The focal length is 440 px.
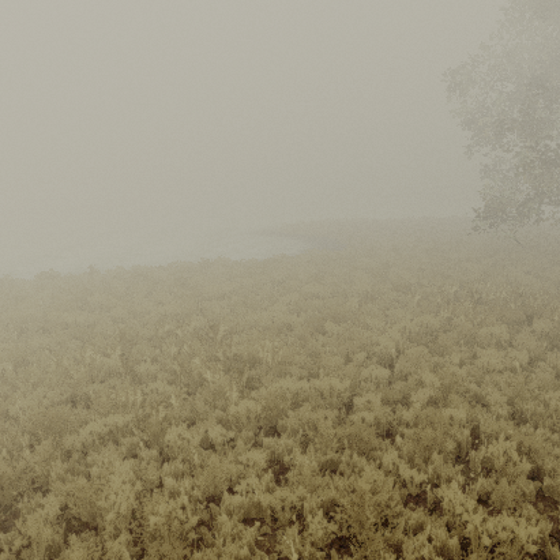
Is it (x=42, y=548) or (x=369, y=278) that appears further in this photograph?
(x=369, y=278)

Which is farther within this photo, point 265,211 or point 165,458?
point 265,211

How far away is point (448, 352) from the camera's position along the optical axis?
9.89 m

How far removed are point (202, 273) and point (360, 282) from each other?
267 inches

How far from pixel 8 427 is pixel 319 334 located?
6.82m

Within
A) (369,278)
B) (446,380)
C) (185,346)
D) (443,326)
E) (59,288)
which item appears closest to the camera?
(446,380)

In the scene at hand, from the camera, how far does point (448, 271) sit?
59.3 ft

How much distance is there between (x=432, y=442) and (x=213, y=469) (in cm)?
321

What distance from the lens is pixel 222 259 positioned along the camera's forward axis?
71.1ft

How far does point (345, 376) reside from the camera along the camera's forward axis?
8.96 metres

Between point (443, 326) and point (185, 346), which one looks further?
point (443, 326)

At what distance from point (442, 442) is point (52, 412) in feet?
19.9

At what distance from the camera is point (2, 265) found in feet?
86.3

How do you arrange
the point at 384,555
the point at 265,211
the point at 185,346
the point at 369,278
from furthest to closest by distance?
1. the point at 265,211
2. the point at 369,278
3. the point at 185,346
4. the point at 384,555

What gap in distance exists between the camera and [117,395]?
7670 millimetres

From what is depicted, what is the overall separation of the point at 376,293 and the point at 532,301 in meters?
4.72

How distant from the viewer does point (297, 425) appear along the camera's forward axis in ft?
23.9

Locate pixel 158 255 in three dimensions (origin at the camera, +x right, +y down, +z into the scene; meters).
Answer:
(-7.62, -1.52, 28.00)

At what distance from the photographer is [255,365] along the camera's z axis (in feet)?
31.4

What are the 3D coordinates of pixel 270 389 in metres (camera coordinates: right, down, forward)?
(-0.15, 1.91, 7.54)

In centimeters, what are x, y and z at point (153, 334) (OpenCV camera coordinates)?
(-346, 151, 1206)
